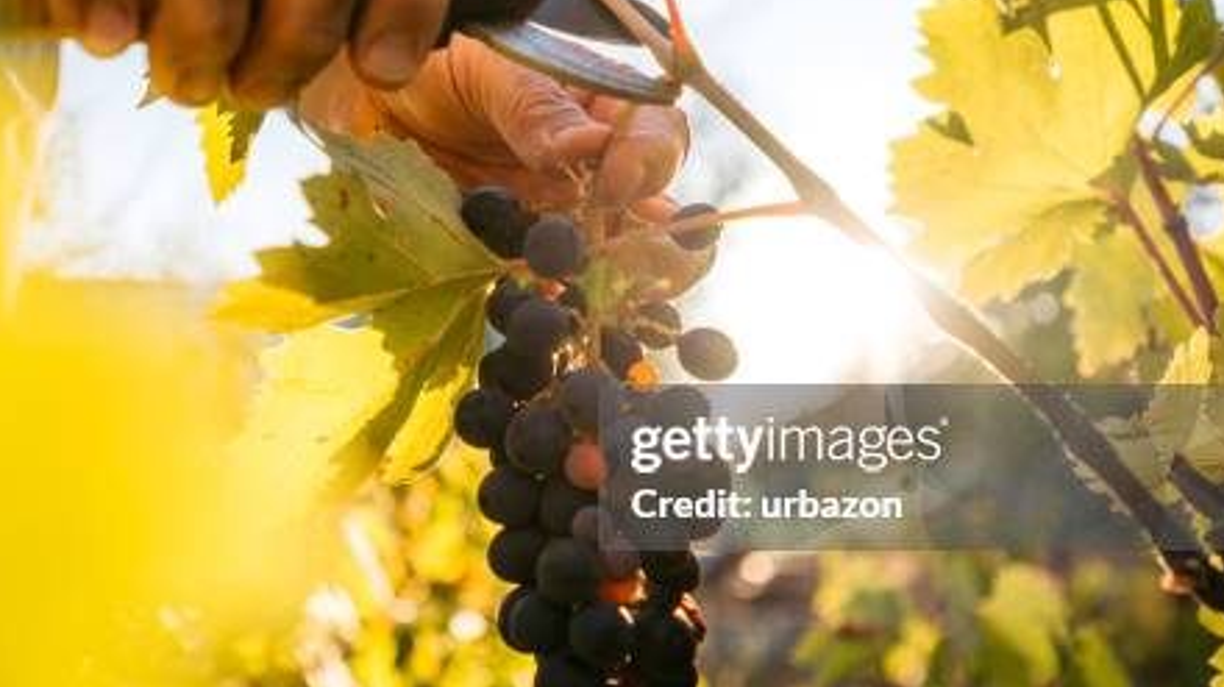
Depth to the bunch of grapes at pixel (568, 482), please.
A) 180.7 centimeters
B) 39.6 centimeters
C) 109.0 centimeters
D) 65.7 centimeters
D
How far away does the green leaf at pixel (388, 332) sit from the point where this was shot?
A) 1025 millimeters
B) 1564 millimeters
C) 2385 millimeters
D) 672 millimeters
D
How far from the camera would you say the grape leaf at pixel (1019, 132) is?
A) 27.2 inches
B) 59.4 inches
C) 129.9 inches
A
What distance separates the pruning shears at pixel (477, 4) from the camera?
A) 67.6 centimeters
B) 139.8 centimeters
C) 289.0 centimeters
A
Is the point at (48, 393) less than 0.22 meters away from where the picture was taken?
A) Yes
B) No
B
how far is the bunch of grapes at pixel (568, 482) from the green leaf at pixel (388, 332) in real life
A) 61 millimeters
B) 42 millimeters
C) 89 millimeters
A
